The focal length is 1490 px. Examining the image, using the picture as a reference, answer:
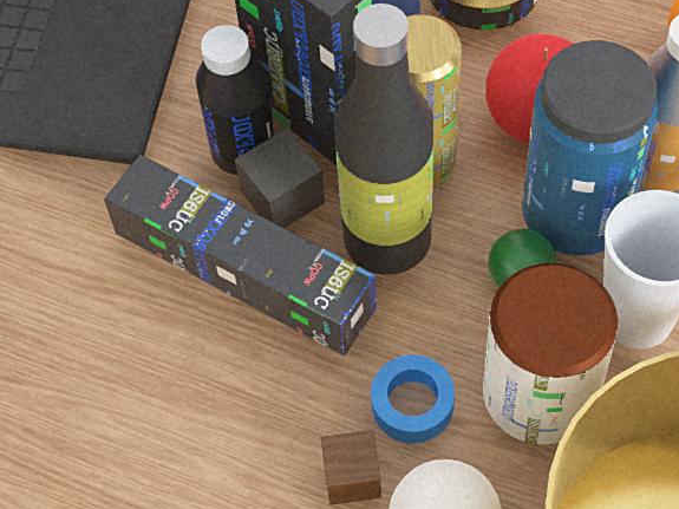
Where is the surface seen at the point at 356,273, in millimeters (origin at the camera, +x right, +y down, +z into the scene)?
(11, 12, 945)

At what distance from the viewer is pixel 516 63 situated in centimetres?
99.5

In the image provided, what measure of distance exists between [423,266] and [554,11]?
238mm

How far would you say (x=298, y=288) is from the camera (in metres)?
0.94

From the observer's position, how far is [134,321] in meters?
0.99

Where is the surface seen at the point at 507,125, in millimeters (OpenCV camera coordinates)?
(114, -88, 1010)

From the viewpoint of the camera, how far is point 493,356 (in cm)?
87.2

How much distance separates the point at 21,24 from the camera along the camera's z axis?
3.607 feet

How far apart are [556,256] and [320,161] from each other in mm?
179

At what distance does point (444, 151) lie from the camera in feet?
3.26

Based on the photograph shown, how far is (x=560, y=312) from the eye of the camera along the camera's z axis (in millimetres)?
855

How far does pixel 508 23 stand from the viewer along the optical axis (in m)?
1.08
